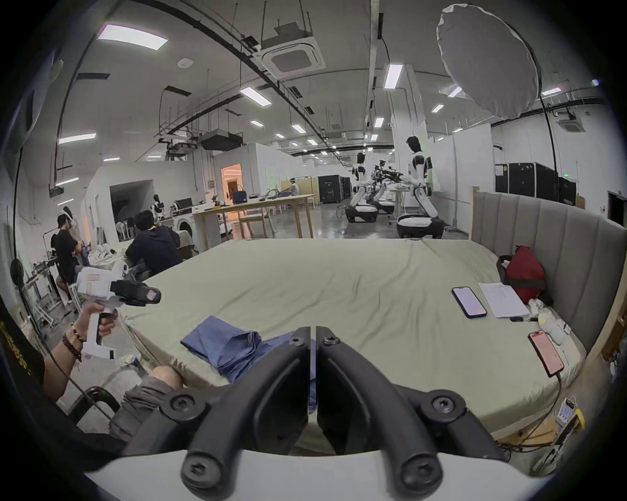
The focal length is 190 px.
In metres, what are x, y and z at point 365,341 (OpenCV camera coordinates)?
(0.127, 0.221, 0.406)

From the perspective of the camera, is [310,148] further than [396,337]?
Yes

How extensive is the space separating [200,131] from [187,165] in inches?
62.59

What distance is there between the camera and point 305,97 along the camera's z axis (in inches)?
240.41

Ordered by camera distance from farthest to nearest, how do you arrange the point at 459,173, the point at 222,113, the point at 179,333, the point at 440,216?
the point at 222,113, the point at 440,216, the point at 459,173, the point at 179,333

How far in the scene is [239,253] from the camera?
3.937ft

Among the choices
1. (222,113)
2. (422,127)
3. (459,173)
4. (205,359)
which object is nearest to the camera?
(205,359)

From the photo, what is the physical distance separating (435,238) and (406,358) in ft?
8.199

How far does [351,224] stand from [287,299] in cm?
355.2

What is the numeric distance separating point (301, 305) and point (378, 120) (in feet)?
24.783

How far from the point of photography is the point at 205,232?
263.4cm

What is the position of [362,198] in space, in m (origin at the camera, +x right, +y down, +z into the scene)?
(1.084, -1.173, 3.931)

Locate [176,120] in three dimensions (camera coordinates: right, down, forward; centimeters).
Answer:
(-497.3, -472.5, 434.8)

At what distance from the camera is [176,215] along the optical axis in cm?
257.1

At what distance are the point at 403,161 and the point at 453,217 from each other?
3.130 meters

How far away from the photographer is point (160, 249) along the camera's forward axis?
4.251 ft

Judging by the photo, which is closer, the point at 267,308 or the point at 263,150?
the point at 267,308

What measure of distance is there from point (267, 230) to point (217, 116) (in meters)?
6.842

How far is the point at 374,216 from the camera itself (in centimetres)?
386.5

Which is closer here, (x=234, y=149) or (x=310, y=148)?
(x=234, y=149)

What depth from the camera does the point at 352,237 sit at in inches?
118.07

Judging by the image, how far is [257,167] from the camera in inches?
264.64

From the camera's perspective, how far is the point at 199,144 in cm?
600.5
